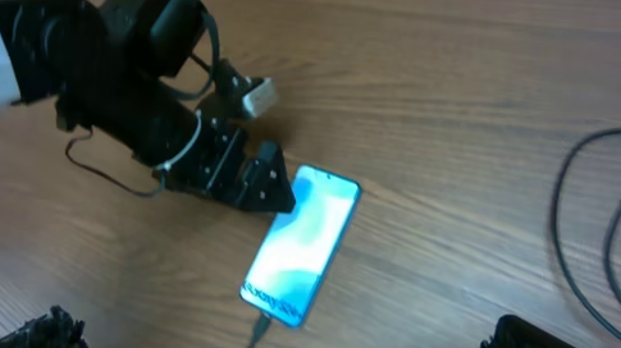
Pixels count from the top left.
Are my finger tips less than 600 millimetres off from the phone?
yes
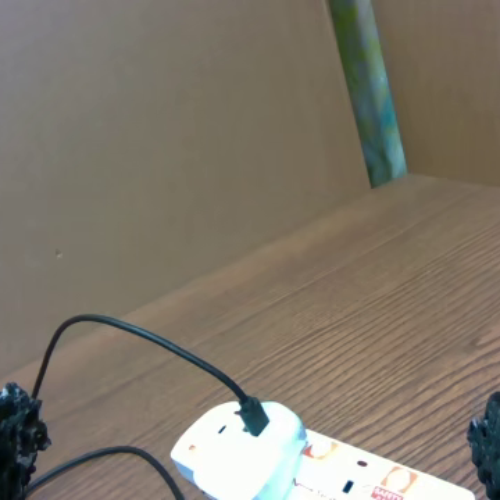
Are my finger tips less than 110 millimetres off from the white adapter?
no
